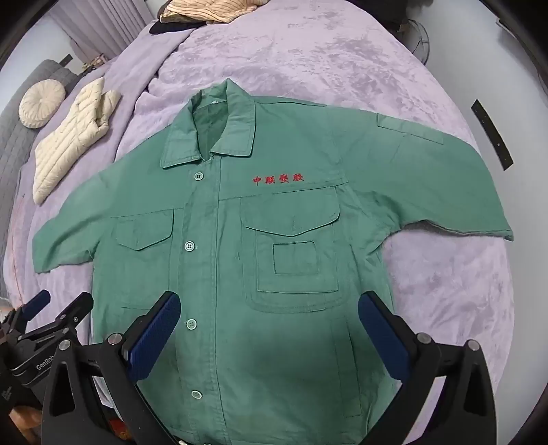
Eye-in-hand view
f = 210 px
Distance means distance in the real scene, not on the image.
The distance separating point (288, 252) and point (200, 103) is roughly 0.325m.
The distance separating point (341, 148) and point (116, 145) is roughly 0.497m.
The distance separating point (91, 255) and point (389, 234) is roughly 0.513m.
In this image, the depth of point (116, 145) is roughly 0.384m.
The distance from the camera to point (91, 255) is 0.305m.
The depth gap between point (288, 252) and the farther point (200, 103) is 0.070m.
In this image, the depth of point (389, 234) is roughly 0.245m.
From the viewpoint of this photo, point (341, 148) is 0.283m away.
